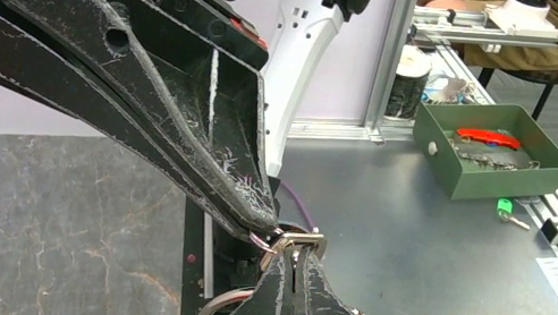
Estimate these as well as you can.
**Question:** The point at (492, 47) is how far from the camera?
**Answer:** ~1325 mm

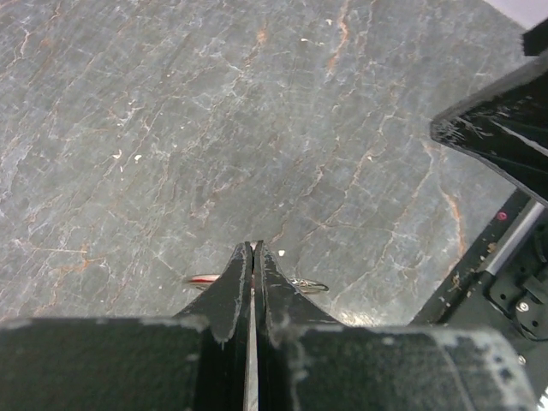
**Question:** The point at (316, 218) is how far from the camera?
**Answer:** ~424 mm

